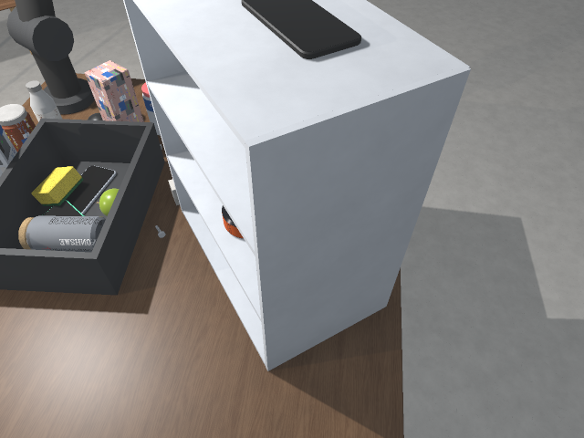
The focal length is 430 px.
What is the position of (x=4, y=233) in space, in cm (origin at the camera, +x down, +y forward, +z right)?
(2.8, 86.2, -57.6)

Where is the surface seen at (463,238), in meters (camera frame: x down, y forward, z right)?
(0.082, 1.793, 0.712)

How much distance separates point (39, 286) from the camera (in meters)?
0.817

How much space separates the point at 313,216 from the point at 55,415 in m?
0.548

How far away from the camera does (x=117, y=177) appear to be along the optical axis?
3.387 ft

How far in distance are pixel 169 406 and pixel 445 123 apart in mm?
592

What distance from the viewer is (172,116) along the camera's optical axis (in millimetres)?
652

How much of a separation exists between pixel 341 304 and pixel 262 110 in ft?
1.312

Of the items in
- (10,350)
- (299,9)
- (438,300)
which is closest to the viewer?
(299,9)

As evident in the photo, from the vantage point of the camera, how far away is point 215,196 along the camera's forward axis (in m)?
0.766

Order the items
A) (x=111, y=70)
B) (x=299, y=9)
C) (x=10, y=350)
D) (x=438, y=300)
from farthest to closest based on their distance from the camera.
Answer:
1. (x=438, y=300)
2. (x=111, y=70)
3. (x=10, y=350)
4. (x=299, y=9)

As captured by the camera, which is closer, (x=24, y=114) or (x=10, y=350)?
(x=10, y=350)

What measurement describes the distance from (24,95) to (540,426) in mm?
2857

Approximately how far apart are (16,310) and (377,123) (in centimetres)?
75.5

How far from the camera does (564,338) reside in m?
1.509

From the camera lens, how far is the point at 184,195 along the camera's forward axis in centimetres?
93.0

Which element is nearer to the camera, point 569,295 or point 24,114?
point 24,114

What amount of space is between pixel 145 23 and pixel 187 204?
1.318ft

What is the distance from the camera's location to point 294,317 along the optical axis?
0.638m

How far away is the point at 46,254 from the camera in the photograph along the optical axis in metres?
0.742

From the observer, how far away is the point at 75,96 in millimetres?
1193

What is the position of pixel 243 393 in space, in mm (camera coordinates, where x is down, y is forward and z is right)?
(288, 710, -80)

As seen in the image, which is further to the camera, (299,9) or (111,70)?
(111,70)
